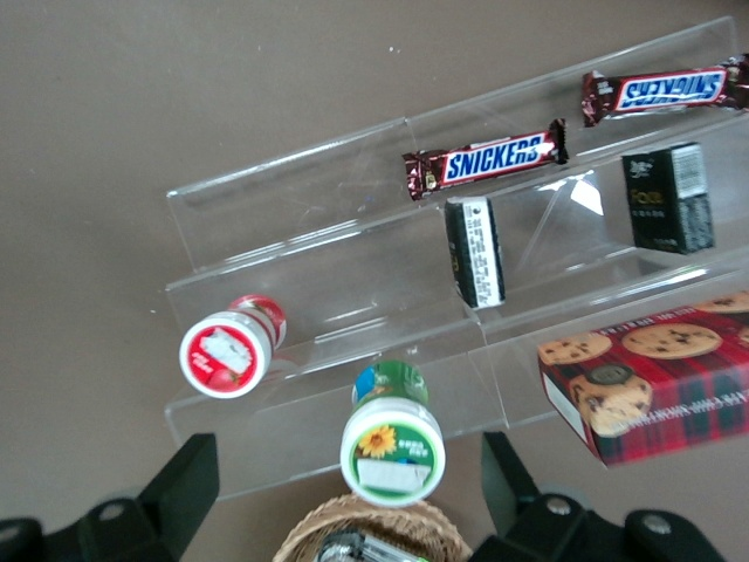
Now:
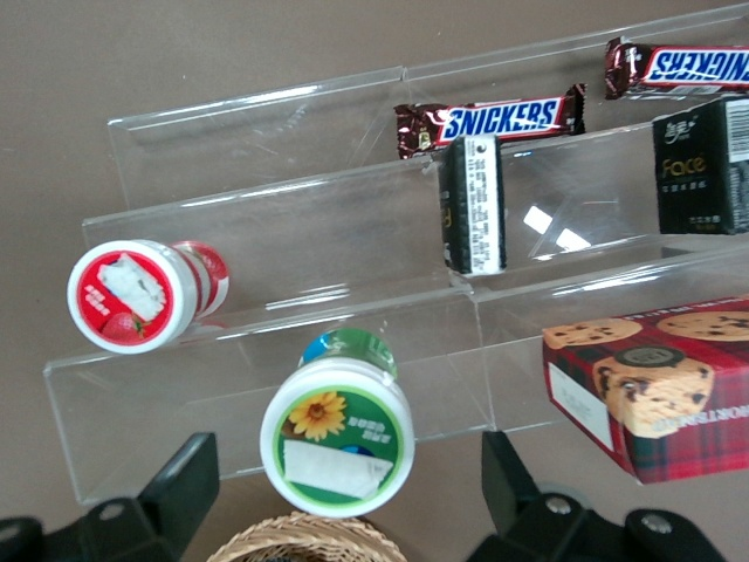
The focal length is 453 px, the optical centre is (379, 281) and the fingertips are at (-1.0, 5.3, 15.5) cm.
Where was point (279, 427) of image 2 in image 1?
[352, 451]
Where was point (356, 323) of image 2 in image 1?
[392, 355]
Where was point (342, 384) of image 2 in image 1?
[391, 420]
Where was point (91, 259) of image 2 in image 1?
[194, 333]
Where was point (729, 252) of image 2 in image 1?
[685, 268]
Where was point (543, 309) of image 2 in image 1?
[539, 326]
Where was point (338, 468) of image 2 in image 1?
[395, 474]
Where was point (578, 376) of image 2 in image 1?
[561, 388]
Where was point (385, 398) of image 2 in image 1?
[422, 426]
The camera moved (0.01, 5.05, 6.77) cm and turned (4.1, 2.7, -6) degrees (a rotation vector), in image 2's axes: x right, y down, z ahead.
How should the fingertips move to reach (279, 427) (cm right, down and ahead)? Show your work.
Match in image 1: (352, 451)
Lens distortion: small
Corrected for the turn = (352, 451) rotated by (-4.1, -2.7, 6) degrees = (309, 485)
Shift in y = 485 - 427 = 58 px
Pixels from centre = 485 - 281 = 204 px
Depth = (focal length * move down - pixels from centre * move ahead) / shift = (453 * 5.05 - 204 * 6.77) / 58 = (2287.65 - 1381.08) / 58 = 906.57 / 58 = 15.6 cm
Right of the camera = (x - centre x) * depth / focal length = (279 - 379) * 15.6 / 453 = -3.4 cm
Down from the camera = (y - centre y) * depth / focal length = (427 - 281) * 15.6 / 453 = 5.0 cm
Offset = (right, down, depth) - fingertips = (-3.4, 5.0, 15.6) - (-1.0, 5.3, 15.5) = (-2.4, -0.3, 0.1) cm
Between the fingers? maybe
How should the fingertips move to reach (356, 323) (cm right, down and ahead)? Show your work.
Match in image 1: (392, 355)
Lens distortion: small
Corrected for the turn = (392, 355) rotated by (-4.1, -2.7, 6) degrees = (361, 389)
Shift in y = 389 - 323 = 66 px
Pixels from centre = 389 - 281 = 108 px
Depth = (focal length * move down - pixels from centre * move ahead) / shift = (453 * 5.05 - 108 * 6.77) / 66 = (2287.65 - 731.16) / 66 = 1556.49 / 66 = 23.6 cm
Right of the camera = (x - centre x) * depth / focal length = (356 - 379) * 23.6 / 453 = -1.2 cm
Down from the camera = (y - centre y) * depth / focal length = (323 - 281) * 23.6 / 453 = 2.2 cm
Offset = (right, down, depth) - fingertips = (-1.2, 2.2, 23.6) - (-1.0, 5.3, 15.5) = (-0.2, -3.1, 8.1) cm
Between the fingers? no
